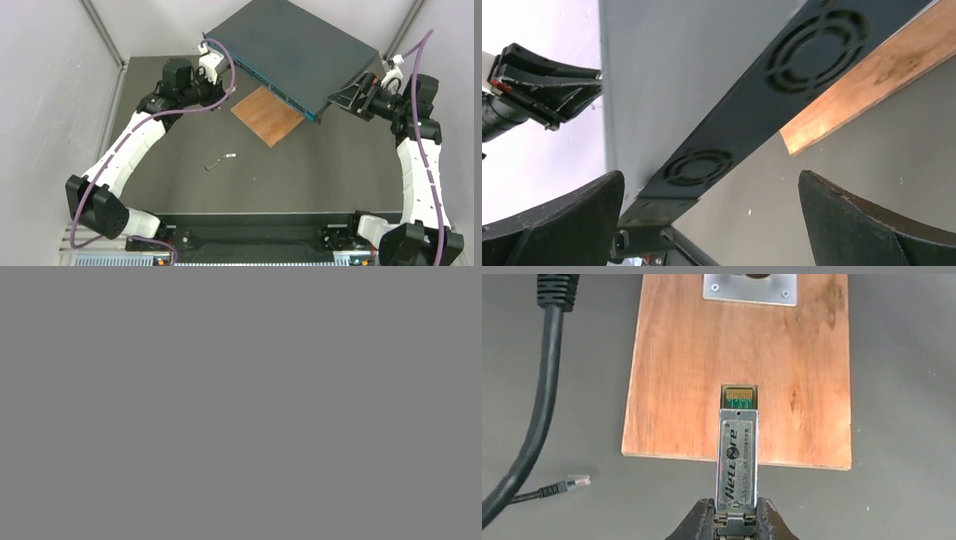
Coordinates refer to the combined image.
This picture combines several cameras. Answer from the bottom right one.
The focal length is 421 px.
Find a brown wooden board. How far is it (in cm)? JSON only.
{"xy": [704, 368], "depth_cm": 42.2}
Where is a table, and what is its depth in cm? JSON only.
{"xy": [940, 411], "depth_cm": 44.5}
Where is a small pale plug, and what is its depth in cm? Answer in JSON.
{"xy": [578, 482], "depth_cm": 39.1}
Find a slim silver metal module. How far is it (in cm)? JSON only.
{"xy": [737, 454], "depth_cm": 14.1}
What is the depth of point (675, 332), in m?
0.429
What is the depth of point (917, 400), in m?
0.446
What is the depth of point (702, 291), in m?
0.441
